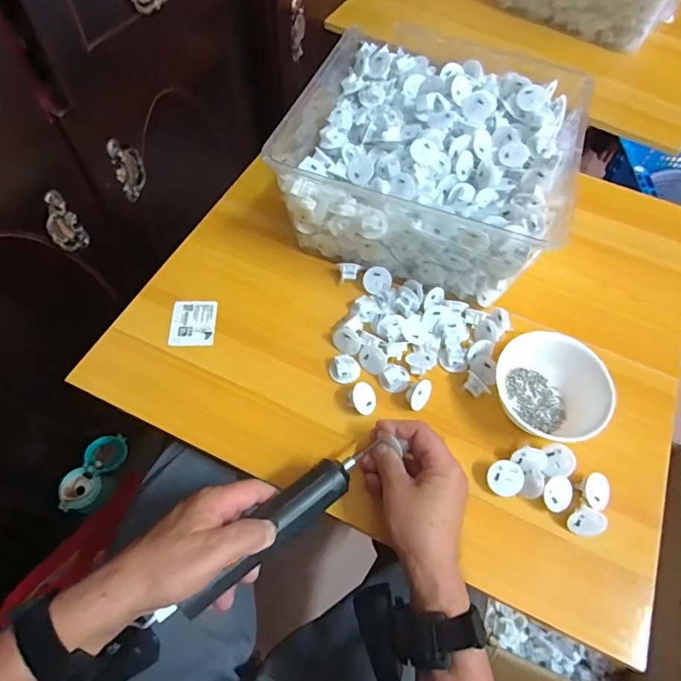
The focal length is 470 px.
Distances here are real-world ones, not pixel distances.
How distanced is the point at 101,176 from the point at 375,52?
1.207 feet

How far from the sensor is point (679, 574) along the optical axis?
0.722 m

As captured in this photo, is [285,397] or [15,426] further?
[15,426]

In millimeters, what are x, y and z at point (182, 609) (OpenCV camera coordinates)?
(-116, 197, 348)

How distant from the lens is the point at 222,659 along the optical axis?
0.441 metres

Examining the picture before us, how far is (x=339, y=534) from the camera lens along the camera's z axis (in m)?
0.883

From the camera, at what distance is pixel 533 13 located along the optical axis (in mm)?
776

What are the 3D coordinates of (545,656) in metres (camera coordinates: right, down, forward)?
(0.336, 0.517, 0.775)

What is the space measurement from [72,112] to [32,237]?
0.472ft

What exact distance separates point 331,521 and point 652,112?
86.5 cm

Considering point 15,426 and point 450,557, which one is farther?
point 15,426

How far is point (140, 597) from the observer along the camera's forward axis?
31.5 centimetres

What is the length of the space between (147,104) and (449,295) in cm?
43.0

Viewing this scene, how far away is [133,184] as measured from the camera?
617 millimetres

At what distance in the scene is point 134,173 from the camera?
2.000 feet

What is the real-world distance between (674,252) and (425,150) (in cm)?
34.3

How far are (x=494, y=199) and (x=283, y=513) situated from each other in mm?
401

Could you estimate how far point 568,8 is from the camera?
0.745m

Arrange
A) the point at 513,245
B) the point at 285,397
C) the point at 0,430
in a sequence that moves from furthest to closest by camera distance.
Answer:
the point at 0,430 → the point at 285,397 → the point at 513,245

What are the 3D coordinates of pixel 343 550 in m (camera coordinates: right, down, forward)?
(0.006, 0.384, 0.867)

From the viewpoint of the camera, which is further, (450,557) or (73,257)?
(73,257)

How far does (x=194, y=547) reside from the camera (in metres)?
0.325

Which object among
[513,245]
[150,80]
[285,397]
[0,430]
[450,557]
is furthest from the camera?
[0,430]
